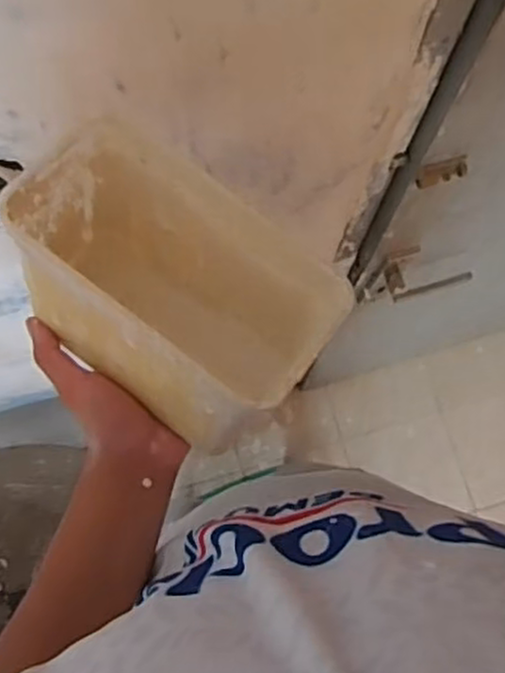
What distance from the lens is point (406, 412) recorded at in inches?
84.08

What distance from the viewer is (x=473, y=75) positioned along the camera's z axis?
617 millimetres

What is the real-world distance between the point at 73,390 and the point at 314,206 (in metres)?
0.424

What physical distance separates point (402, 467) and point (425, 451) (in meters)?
0.085

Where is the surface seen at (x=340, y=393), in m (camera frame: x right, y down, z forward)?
(0.255, 0.167, 2.100)

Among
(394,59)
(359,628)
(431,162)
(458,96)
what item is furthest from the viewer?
(431,162)

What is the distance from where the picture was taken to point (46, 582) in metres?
0.480

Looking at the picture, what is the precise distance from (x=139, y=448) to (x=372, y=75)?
34.4 centimetres

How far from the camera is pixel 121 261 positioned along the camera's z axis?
0.541 meters

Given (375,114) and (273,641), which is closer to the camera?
(273,641)

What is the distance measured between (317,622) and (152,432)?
0.243 metres

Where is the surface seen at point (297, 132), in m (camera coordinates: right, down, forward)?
(0.039, -0.178, 0.659)

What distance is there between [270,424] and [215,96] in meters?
1.632

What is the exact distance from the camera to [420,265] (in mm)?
1074

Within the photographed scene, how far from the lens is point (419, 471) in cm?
210.9

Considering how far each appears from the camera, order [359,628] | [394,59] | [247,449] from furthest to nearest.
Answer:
[247,449] > [394,59] > [359,628]

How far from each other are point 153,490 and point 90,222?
7.75 inches

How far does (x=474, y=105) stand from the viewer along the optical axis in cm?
65.7

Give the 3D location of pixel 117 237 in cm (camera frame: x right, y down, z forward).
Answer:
(-9.7, -7.1, 53.1)

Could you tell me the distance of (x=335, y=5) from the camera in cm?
49.8

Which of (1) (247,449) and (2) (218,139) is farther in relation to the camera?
(1) (247,449)

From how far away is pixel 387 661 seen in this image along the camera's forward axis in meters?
0.256

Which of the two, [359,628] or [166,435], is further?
[166,435]
